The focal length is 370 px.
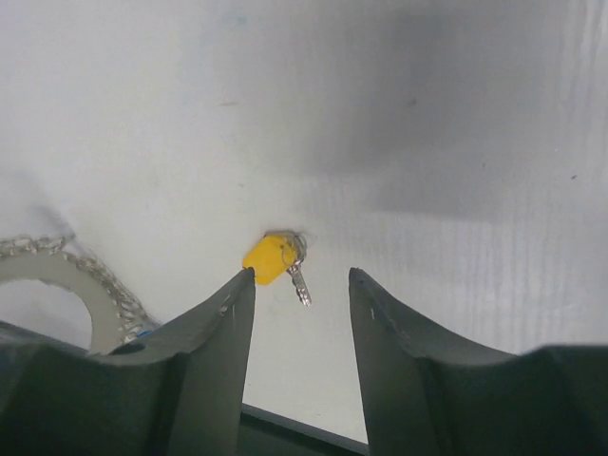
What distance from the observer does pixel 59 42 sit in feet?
0.655

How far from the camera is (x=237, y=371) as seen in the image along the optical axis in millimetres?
111

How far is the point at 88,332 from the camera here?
0.421 m

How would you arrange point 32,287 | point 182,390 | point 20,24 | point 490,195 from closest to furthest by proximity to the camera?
point 182,390 < point 490,195 < point 20,24 < point 32,287

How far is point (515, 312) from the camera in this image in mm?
169

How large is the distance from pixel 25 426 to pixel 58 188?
303 millimetres

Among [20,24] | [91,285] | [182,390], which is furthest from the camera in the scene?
[91,285]

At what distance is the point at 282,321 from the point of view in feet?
0.818

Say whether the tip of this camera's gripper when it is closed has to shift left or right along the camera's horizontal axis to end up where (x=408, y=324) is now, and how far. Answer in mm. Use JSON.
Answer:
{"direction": "right", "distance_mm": 26}

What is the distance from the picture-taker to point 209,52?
165mm

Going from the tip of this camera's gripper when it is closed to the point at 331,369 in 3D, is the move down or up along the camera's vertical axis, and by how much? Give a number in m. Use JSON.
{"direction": "down", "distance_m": 0.076}

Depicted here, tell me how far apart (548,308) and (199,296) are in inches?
8.65

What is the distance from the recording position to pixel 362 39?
135 mm

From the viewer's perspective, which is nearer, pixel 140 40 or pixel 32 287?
pixel 140 40

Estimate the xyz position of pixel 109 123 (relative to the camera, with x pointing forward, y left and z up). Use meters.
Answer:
(0.218, 0.116, 0.065)

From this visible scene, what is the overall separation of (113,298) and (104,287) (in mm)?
13

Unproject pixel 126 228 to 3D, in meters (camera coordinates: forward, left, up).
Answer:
(0.270, 0.131, 0.003)

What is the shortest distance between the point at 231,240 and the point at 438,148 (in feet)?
0.438

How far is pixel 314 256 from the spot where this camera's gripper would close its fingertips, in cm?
5.5

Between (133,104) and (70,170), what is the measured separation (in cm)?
9.8

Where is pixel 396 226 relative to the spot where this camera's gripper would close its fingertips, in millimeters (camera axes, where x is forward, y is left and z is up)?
(22, -44, 21)

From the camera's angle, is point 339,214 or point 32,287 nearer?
point 339,214

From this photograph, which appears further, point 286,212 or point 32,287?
point 32,287

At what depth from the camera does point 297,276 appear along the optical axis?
218 millimetres

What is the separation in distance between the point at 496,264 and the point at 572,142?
0.057m

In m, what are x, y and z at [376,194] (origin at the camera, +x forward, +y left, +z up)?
(0.167, -0.032, 0.017)

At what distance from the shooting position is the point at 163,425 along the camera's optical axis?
0.198 ft
